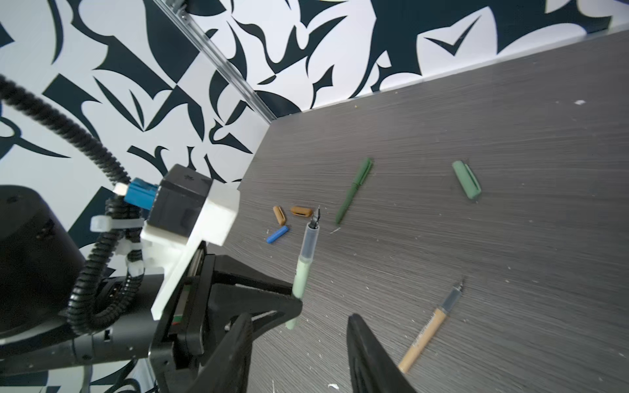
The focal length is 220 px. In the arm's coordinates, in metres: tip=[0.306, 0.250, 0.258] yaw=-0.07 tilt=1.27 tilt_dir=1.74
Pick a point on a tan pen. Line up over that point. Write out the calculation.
Tan pen: at (425, 335)
Going straight down, the gripper lands at: (434, 371)
Offset right in the image ~ 0.004 m
Offset up in the image ~ 0.030 m
Image right, in the arm's axes = (cos(yaw), sin(yaw)) = (cos(-0.07), sin(-0.07)) = (0.998, -0.070)
Image up, in the arm's axes = (-sin(yaw), cos(yaw)) = (0.070, 0.998)
Move = offset right * image right + offset up * image up = 0.004 * (0.998, -0.070) + 0.030 * (0.070, 0.998) = (0.006, 0.030) m
New position = tip + move = (0.306, 0.250) + (0.006, 0.030) = (0.312, 0.280) m
Distance to move = sqrt(0.006**2 + 0.030**2) = 0.031 m
Already lined up (within 0.02 m)? 0.031 >= 0.02, so no
